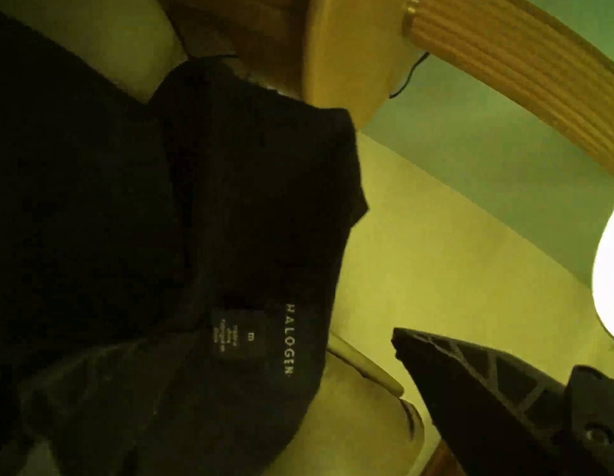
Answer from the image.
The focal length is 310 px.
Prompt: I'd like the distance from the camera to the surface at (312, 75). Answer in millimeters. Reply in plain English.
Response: The surface at (312, 75) is at a depth of 265 millimeters.

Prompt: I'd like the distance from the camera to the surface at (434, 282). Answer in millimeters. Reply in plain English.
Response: The surface at (434, 282) is at a depth of 1100 millimeters.

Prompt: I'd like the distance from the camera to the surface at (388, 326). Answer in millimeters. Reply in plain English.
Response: The surface at (388, 326) is at a depth of 1051 millimeters.

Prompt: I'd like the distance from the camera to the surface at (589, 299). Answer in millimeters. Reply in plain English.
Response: The surface at (589, 299) is at a depth of 1086 millimeters.

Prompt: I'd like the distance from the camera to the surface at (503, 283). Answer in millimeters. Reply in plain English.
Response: The surface at (503, 283) is at a depth of 1102 millimeters.

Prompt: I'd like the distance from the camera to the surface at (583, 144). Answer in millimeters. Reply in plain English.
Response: The surface at (583, 144) is at a depth of 339 millimeters.

